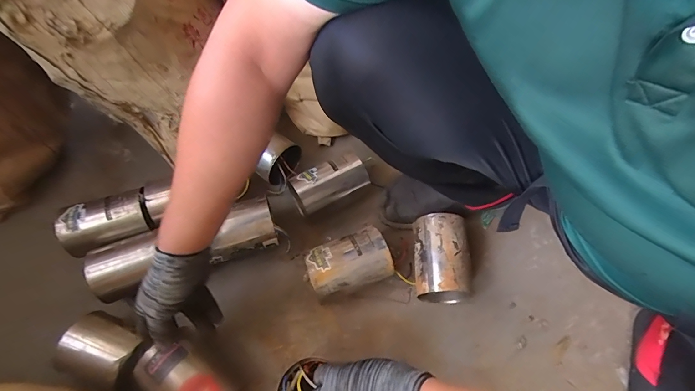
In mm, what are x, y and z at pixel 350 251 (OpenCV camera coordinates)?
(5, 91, 577)

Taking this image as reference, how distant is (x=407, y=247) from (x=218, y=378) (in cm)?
36.4

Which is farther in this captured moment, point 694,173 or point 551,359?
point 551,359

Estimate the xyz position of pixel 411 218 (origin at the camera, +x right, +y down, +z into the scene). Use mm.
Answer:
(119, 42, 659)

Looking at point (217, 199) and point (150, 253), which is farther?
point (150, 253)

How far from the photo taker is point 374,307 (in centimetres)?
60.7

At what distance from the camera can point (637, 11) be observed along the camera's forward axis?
0.177 m

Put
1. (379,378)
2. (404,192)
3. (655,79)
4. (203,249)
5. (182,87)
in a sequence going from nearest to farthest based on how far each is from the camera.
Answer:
(655,79) → (379,378) → (203,249) → (182,87) → (404,192)

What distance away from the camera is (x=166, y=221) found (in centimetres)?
41.8

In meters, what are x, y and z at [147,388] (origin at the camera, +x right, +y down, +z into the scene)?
(-0.287, 0.276, 0.508)

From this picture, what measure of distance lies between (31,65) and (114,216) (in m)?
0.258

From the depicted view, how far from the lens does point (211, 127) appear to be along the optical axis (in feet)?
1.177

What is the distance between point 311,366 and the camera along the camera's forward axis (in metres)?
0.481

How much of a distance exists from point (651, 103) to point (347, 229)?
532 millimetres

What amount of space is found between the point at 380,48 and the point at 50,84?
624 millimetres

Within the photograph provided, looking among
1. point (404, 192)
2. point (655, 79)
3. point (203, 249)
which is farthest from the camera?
point (404, 192)

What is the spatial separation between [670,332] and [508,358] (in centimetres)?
22.1

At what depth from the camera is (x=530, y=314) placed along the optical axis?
60.7 centimetres

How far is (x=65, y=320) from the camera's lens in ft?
1.892

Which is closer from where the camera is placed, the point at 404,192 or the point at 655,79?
the point at 655,79

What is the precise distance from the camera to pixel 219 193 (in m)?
0.413

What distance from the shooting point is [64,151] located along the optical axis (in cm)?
69.3

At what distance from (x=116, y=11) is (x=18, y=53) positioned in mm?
205
